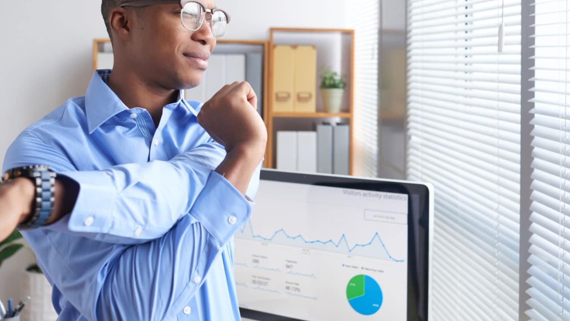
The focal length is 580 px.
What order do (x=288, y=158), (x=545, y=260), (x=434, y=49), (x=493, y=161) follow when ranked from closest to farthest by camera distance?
(x=545, y=260)
(x=493, y=161)
(x=434, y=49)
(x=288, y=158)

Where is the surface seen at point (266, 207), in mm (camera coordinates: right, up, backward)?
(-46, -119, -1488)

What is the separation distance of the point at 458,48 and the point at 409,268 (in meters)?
0.84

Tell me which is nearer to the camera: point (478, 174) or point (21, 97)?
point (478, 174)

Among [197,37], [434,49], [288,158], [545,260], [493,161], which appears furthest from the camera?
[288,158]

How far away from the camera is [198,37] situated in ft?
3.35

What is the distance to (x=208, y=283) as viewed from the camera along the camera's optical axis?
1070 mm

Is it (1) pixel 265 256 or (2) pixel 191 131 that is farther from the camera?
(1) pixel 265 256

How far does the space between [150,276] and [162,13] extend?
0.46 metres

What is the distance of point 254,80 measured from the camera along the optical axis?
321 cm

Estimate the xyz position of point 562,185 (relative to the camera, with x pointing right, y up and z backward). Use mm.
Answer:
(564, -50, -1210)

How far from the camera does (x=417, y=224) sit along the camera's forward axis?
1315mm

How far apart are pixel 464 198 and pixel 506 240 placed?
12.4 inches

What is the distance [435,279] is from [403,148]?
549 millimetres

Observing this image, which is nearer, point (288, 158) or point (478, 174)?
point (478, 174)

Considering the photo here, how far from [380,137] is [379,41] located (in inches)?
17.4

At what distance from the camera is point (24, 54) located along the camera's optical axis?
3.25 meters

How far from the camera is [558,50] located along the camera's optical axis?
1.28 metres

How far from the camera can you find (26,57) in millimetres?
3249

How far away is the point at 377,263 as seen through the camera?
4.47 feet

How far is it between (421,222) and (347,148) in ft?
6.55

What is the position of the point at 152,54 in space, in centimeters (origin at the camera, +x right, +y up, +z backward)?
(-23, 19, -102)

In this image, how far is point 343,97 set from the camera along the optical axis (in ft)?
11.4
